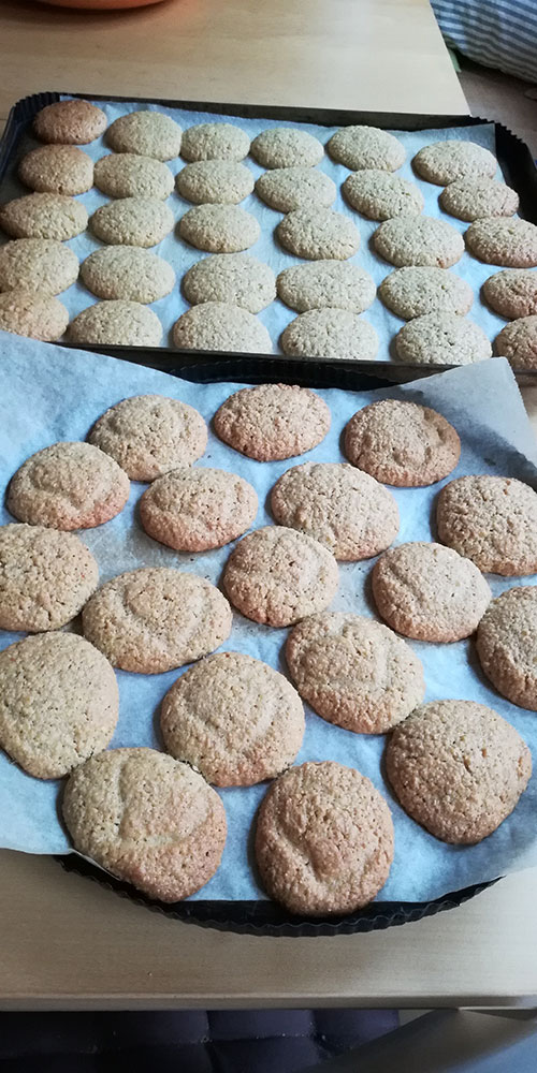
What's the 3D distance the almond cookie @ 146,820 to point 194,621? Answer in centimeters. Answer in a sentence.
The distance is about 10.0 cm.
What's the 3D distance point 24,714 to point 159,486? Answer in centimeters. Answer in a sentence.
The distance is about 14.5 cm.
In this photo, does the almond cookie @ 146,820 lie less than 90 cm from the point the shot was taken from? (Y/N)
Y
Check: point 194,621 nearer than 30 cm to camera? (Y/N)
N
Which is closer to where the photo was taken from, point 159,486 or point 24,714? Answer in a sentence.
I'd say point 24,714.
